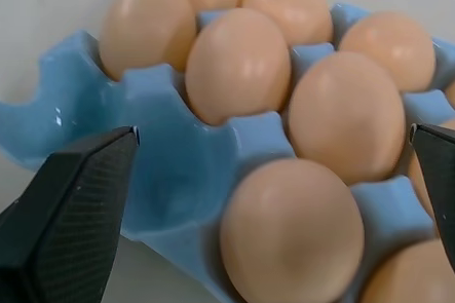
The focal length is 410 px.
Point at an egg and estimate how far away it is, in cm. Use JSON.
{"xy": [293, 233], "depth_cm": 10.3}
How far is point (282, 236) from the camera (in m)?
0.103
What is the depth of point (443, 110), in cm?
14.9
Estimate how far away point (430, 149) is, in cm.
9.6
